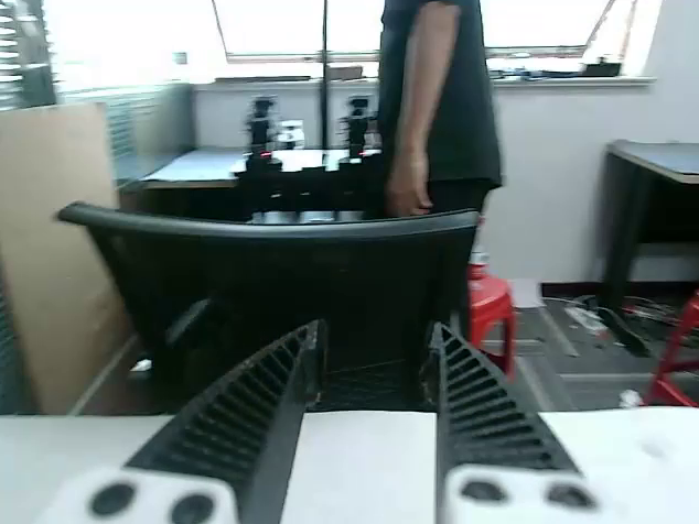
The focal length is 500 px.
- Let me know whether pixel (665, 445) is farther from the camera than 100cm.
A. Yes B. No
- B. No
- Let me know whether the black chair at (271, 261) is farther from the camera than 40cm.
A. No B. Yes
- B. Yes
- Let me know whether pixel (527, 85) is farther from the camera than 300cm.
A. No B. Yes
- A. No
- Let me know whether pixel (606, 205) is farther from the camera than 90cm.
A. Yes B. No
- A. Yes
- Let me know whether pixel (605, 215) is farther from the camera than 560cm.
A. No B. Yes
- A. No
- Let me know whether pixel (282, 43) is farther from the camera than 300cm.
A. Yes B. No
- B. No
